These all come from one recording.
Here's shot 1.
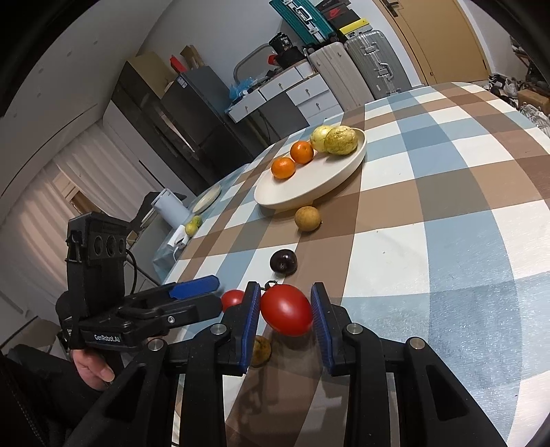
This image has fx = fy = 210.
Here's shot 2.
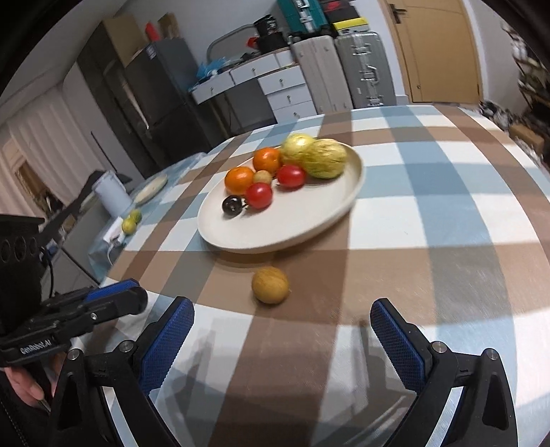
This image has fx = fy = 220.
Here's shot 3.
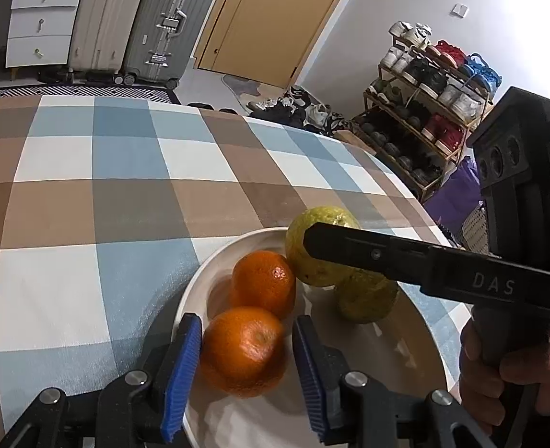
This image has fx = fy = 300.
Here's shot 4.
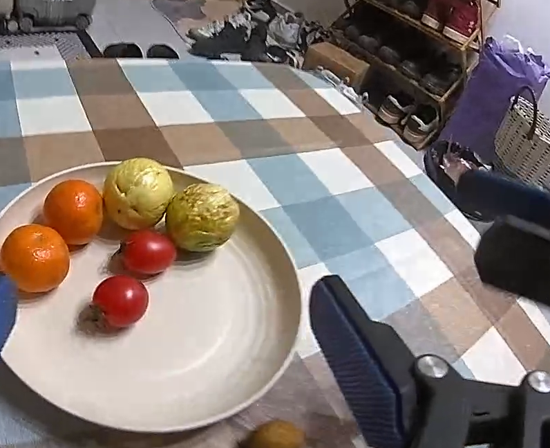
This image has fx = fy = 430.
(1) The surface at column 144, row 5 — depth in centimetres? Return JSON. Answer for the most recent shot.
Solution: {"answer_cm": 230.0}
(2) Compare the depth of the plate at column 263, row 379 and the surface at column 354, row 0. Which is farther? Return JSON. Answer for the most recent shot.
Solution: {"answer": "surface at column 354, row 0"}
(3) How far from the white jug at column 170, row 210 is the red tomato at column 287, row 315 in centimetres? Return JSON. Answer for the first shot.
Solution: {"answer_cm": 125.6}
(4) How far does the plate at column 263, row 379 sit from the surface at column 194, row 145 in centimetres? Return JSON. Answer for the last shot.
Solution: {"answer_cm": 27.5}
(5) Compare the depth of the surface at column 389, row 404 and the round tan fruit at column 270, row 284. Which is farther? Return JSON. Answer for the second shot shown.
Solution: {"answer": "round tan fruit at column 270, row 284"}
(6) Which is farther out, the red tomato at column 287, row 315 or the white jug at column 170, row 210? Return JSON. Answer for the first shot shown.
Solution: {"answer": "white jug"}
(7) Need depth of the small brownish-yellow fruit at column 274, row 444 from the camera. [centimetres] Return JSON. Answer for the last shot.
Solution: {"answer_cm": 22.7}
